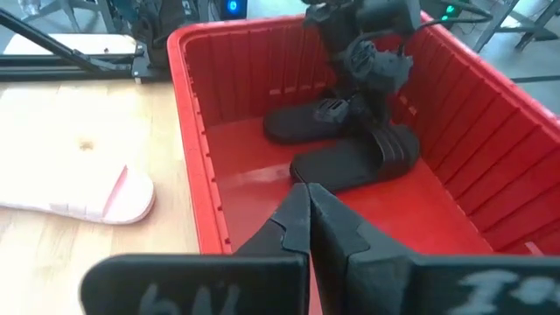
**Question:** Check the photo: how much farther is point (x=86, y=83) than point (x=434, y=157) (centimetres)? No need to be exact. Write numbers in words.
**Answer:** Nine centimetres

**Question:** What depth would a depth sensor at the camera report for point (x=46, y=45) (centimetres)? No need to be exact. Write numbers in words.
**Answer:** Fifty-six centimetres

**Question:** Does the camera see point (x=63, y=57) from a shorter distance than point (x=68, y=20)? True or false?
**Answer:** True

